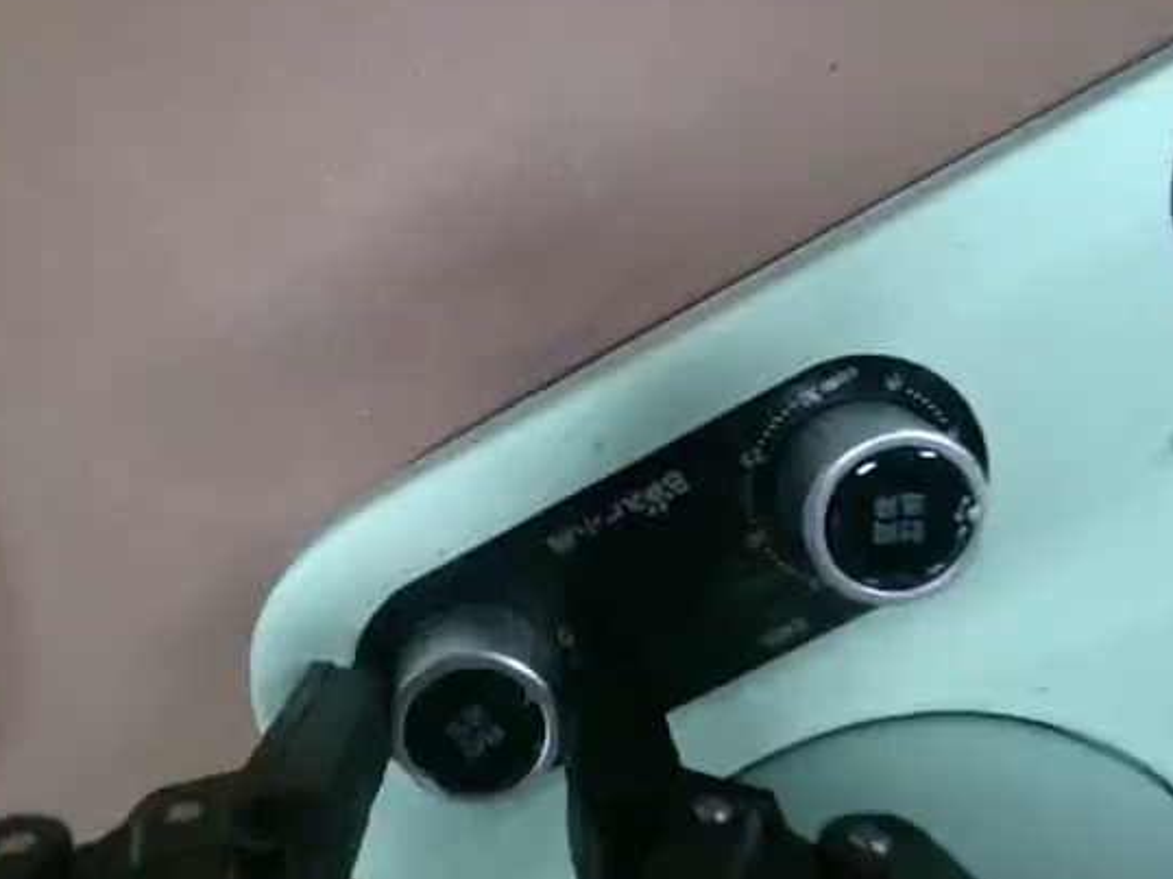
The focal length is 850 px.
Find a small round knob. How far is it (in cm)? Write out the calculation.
Pixel: (881, 496)
Endpoints: (777, 479), (976, 528)
Size in pixels = √((976 − 777)² + (528 − 479)²) = 205 px
Real size ≈ 3.4 cm
Depth = focal length × real size / size in pixels = 850 × 3.4 / 205 = 14.1 cm
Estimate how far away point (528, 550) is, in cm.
16.4
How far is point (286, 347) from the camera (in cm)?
21.0
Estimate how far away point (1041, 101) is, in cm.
19.7
